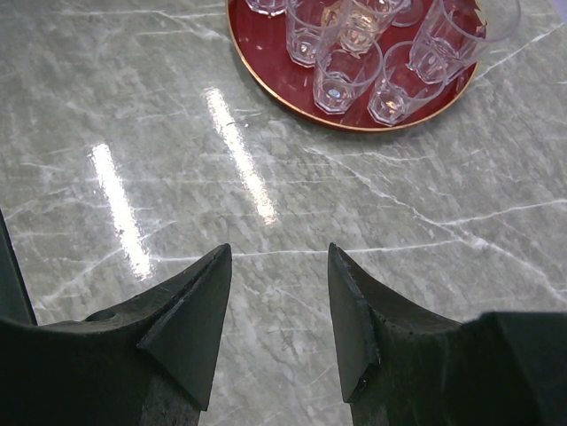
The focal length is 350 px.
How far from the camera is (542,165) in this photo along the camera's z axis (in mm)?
407

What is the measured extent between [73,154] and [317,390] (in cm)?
33.6

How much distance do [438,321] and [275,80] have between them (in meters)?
0.362

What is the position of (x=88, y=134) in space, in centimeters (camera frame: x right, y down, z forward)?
(-21.0, -7.9, 35.9)

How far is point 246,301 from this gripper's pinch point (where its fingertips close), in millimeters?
204

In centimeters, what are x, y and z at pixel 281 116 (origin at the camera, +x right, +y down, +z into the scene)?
(-1.0, -10.4, 38.6)

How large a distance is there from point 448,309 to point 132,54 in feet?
1.434

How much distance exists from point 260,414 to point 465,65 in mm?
409

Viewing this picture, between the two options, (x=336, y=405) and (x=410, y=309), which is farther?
(x=336, y=405)

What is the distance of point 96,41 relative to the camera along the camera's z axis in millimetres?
384

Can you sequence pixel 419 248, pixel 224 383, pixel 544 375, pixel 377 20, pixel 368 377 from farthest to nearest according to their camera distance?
pixel 377 20, pixel 419 248, pixel 224 383, pixel 368 377, pixel 544 375

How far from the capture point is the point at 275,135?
38.0cm

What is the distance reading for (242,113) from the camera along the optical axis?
38.2 cm

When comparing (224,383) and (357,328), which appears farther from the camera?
(224,383)

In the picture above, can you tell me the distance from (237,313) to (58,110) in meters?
0.282

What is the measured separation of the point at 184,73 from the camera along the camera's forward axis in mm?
386

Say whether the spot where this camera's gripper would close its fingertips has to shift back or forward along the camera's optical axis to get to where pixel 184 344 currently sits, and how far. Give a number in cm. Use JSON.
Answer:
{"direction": "back", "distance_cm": 6.1}

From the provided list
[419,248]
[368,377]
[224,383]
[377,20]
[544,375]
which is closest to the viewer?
[544,375]

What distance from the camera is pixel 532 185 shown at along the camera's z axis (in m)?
0.400

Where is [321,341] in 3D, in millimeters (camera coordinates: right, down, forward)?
(30, 126, 337)

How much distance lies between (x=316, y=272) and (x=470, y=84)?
0.981ft

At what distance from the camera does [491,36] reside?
443 mm

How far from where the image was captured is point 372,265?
1.177 feet

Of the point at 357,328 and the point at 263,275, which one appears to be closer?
the point at 357,328

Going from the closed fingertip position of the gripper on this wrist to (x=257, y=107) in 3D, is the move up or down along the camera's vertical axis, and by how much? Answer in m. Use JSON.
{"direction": "up", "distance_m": 0.132}

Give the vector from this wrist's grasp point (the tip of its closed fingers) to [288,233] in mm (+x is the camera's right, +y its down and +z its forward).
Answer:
(3, 5, 208)

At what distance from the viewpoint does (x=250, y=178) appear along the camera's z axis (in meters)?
0.366
